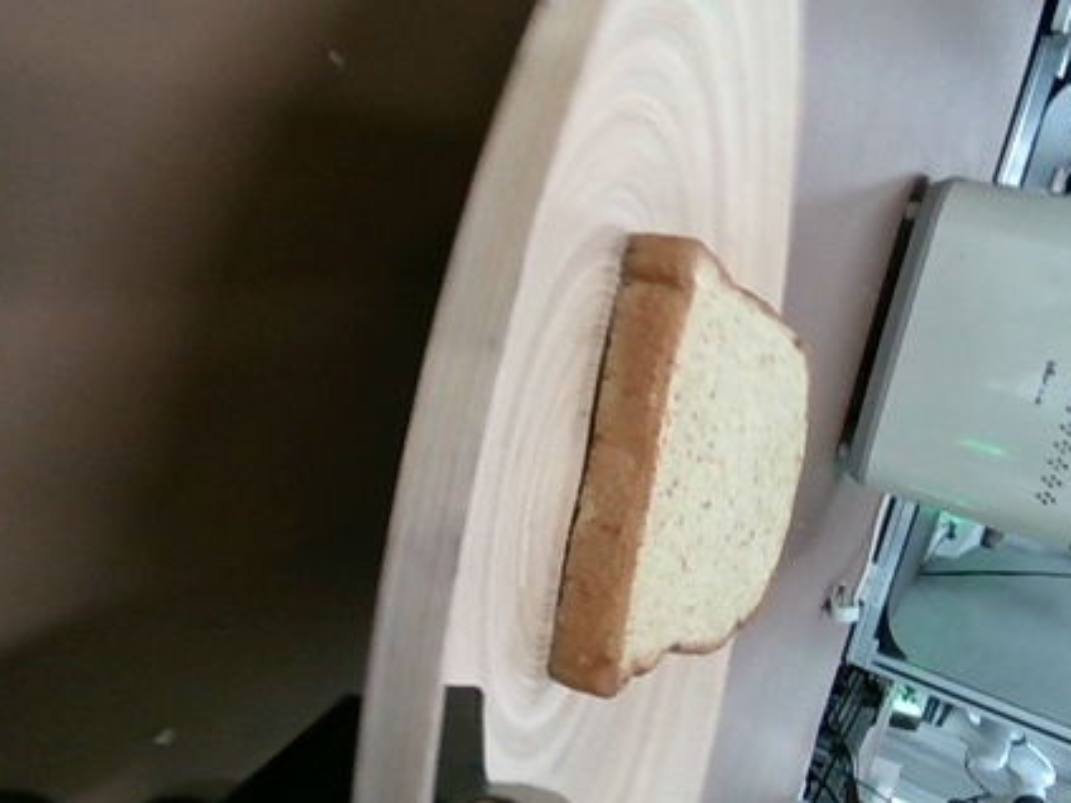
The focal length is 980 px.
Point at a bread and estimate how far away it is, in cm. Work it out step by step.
Pixel: (698, 433)
Edges: (654, 667), (728, 275)
Span in the image = √((728 - 654)² + (667 - 275)²) = 399 px
Physical span ≈ 10.2 cm
Distance = focal length × physical span / span in the image = 980 × 10.2 / 399 = 25.1 cm
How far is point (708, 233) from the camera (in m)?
0.270
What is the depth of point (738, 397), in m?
0.265
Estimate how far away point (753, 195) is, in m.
0.288
